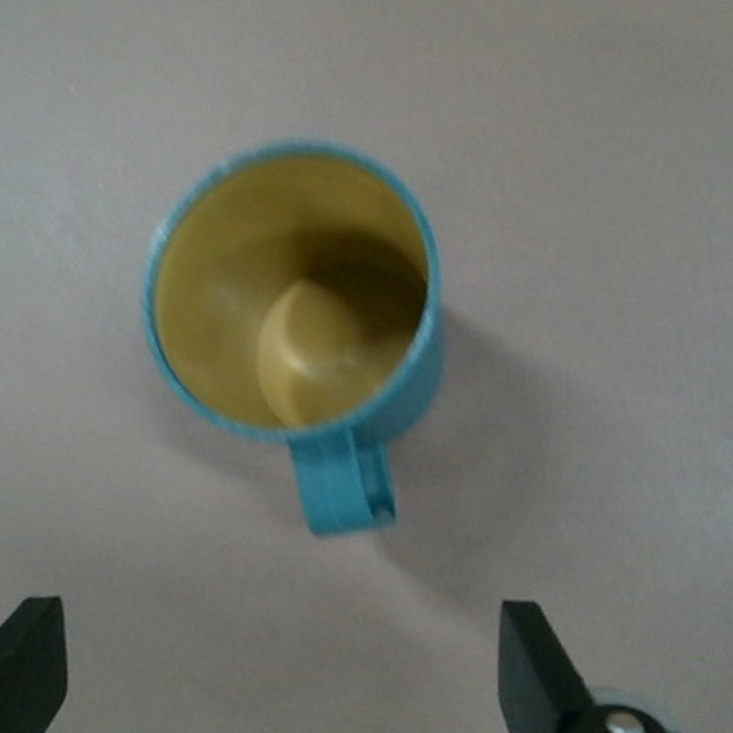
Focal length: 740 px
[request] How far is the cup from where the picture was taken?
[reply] 29.0 centimetres.
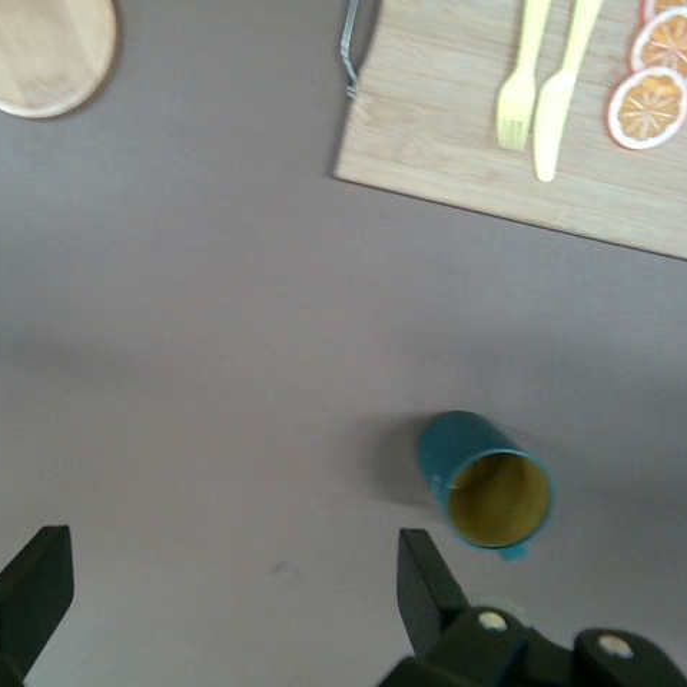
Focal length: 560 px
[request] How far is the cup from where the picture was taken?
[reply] 44.3 centimetres.
